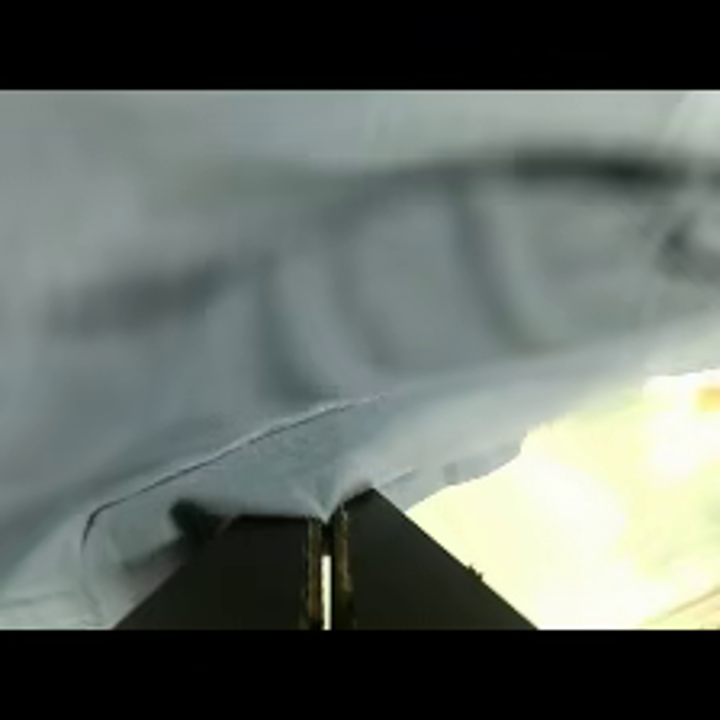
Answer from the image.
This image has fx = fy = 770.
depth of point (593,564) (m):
0.435
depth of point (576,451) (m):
0.377
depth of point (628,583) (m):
0.469
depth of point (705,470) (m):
0.461
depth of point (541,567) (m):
0.405
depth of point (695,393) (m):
0.415
